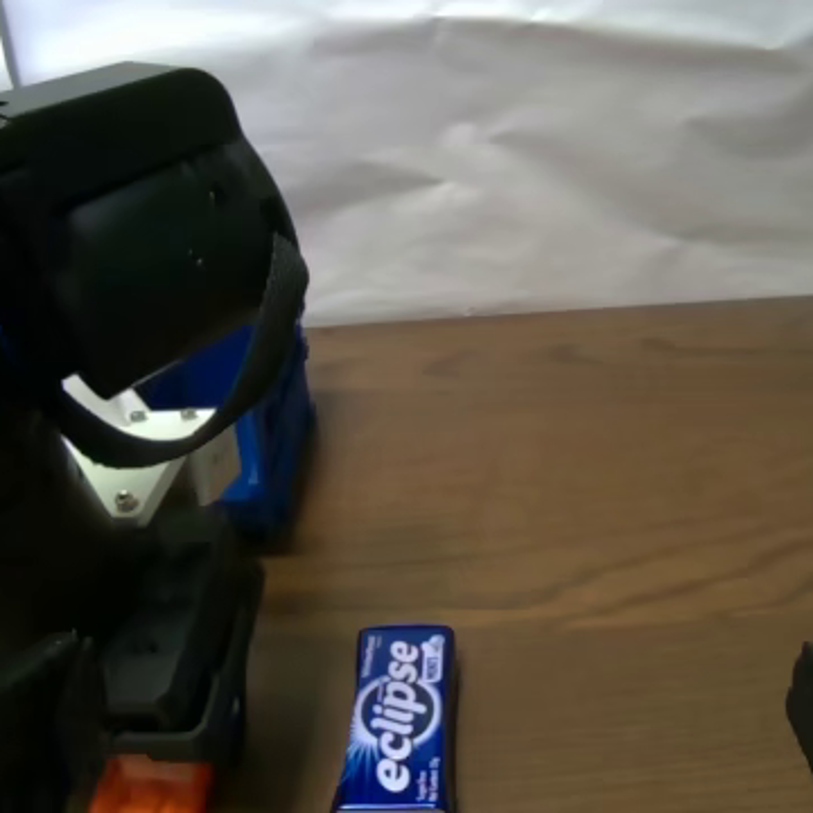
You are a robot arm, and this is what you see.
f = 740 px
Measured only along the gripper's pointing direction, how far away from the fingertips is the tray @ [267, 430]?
24.3 cm
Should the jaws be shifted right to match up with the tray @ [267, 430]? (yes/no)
No
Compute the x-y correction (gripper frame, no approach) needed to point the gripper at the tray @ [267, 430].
Left by 9.7 cm; down by 10.7 cm
